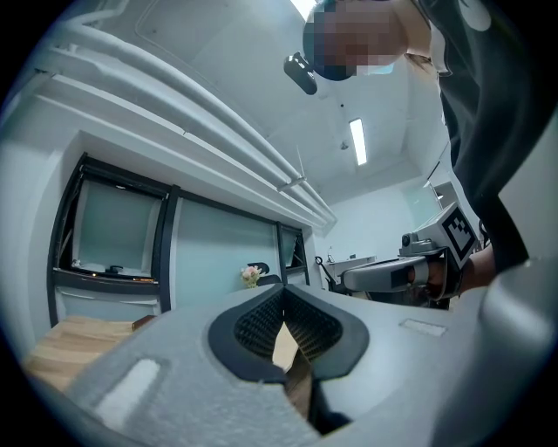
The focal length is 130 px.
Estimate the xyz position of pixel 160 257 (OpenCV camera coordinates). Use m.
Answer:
(-0.956, 0.276, 0.815)

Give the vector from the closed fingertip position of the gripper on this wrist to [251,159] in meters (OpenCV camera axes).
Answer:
(-0.295, -0.668, 1.083)

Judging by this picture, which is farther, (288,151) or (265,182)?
(288,151)

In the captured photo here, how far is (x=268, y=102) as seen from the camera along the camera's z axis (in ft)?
5.302

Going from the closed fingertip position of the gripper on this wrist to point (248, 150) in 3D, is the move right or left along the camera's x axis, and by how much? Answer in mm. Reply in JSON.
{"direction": "left", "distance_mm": 315}

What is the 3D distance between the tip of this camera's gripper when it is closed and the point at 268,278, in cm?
163.7

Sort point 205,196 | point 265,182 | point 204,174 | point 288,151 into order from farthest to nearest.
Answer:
point 288,151, point 265,182, point 205,196, point 204,174

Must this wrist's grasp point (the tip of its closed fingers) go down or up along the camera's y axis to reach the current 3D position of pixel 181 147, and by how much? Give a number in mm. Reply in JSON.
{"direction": "up", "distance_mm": 703}

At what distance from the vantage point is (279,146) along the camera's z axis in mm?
2450

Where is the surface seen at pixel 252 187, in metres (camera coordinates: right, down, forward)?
(-0.364, -0.447, 1.618)

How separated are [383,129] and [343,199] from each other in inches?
81.84

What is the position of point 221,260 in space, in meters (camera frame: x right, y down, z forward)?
(-0.685, 0.435, 1.395)

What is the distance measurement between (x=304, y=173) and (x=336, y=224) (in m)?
1.685

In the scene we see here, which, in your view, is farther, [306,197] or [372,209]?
[372,209]

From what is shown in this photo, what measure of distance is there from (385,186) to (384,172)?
43.7 cm

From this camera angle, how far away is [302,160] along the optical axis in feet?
9.459

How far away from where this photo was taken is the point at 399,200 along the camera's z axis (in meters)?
2.685

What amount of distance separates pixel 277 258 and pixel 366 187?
3.111 meters

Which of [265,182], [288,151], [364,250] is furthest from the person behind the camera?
[364,250]

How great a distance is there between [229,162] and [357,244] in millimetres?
3362

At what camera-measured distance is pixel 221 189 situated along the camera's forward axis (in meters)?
1.246

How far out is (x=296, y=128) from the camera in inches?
83.00

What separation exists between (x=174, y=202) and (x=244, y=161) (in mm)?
770

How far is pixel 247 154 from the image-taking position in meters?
1.137

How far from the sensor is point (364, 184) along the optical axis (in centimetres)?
328.5

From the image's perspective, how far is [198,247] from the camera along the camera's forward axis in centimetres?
122.1

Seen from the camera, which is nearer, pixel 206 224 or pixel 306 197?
pixel 206 224
